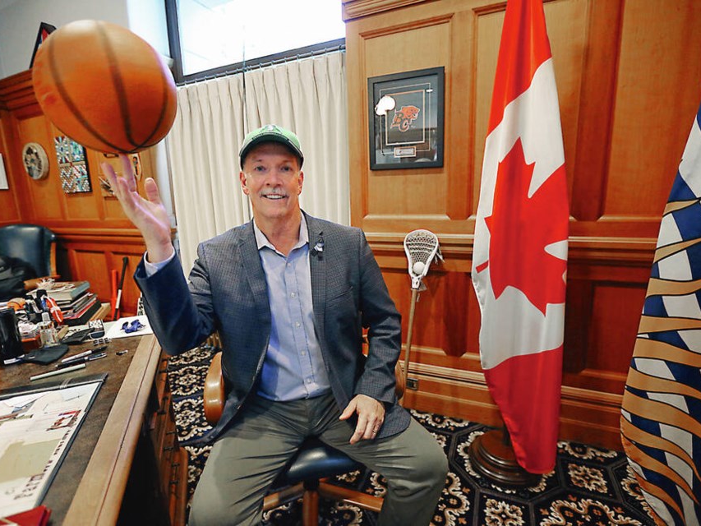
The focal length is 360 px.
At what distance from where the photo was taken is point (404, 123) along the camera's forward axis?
82.1 inches

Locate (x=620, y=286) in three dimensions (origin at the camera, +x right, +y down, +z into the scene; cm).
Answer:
(137, 12, 186)

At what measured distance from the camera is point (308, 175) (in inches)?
109

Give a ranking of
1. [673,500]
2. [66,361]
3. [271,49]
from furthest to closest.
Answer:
[271,49] > [673,500] > [66,361]

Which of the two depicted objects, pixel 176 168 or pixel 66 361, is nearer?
pixel 66 361

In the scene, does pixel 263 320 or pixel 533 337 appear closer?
pixel 263 320

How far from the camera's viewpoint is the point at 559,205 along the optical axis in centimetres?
158

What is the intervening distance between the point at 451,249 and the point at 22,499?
196cm

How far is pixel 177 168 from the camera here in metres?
3.29

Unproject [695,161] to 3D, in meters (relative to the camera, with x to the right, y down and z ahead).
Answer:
(1.21, -0.36, 1.30)

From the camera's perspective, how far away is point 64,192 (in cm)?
382

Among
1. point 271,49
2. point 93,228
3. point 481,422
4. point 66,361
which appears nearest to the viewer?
point 66,361

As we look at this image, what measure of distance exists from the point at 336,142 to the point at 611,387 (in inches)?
89.1

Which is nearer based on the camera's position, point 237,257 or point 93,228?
point 237,257

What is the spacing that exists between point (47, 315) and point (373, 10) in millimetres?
2214

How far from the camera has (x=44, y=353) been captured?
123 centimetres

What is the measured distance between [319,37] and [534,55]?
1.84m

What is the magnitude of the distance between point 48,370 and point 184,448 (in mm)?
996

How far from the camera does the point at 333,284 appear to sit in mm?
1362

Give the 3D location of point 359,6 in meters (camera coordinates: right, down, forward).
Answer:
(0.05, -1.48, 2.07)

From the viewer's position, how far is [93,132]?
0.81m

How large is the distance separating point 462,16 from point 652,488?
2.33m

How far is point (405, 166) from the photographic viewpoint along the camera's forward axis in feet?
6.96
